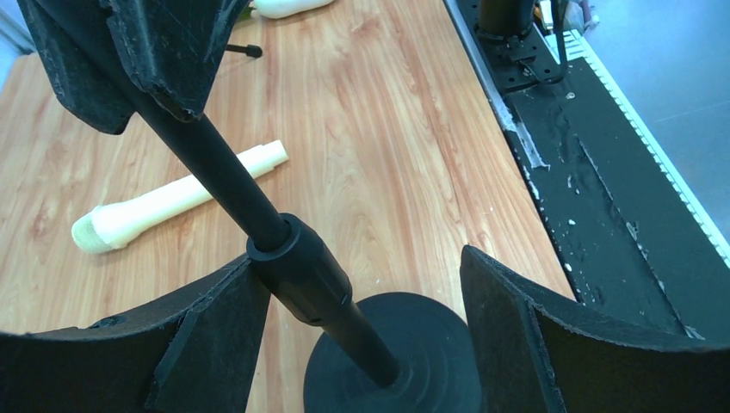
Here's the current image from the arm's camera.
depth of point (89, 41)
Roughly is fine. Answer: ~7 cm
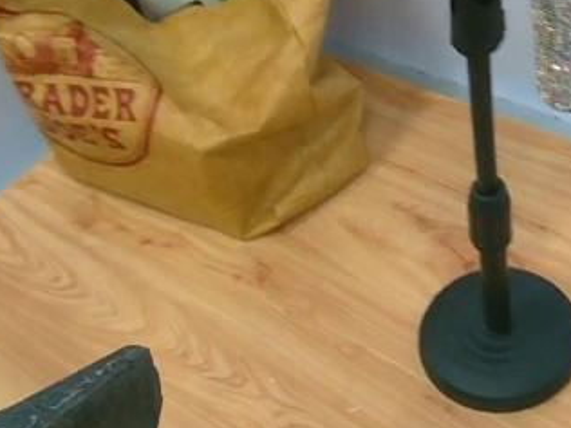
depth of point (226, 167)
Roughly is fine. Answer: ~58 cm
